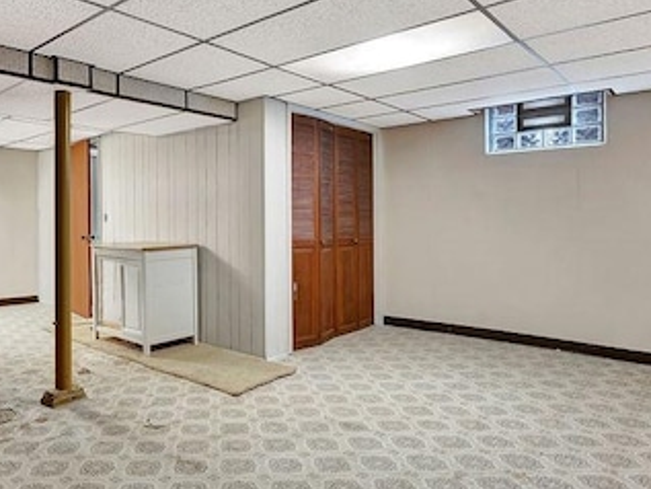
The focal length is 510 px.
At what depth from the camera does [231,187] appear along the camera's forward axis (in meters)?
5.23

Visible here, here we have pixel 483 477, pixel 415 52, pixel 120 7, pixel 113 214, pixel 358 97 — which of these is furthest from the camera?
pixel 113 214

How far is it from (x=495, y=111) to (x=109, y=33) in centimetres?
450

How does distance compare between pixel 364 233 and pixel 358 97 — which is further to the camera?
pixel 364 233

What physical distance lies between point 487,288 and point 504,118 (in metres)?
1.89

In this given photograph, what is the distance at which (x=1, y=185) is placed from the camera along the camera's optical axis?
7.02 m

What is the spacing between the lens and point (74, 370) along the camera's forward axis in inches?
168

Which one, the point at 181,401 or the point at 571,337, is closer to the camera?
the point at 181,401

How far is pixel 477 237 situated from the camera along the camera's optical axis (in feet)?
21.0

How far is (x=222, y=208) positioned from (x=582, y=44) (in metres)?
3.27

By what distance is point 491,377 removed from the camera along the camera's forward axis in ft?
16.1

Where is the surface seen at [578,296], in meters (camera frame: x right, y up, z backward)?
(2.39, -0.49, -5.89)

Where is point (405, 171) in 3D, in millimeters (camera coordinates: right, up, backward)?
(908, 943, -6824)

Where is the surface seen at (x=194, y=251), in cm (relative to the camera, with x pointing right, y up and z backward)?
(-146, -7, -542)

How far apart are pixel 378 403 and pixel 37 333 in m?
4.07

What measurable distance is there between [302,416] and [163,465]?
1.14 m

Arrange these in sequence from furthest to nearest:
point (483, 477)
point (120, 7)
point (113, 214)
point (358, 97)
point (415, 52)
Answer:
point (113, 214), point (358, 97), point (415, 52), point (483, 477), point (120, 7)

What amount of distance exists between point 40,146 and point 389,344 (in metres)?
5.48

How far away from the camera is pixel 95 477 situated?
2.58 m

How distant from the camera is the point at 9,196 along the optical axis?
715 cm

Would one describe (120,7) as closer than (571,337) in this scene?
Yes

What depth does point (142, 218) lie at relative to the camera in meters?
6.05

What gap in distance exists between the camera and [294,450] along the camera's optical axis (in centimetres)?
312
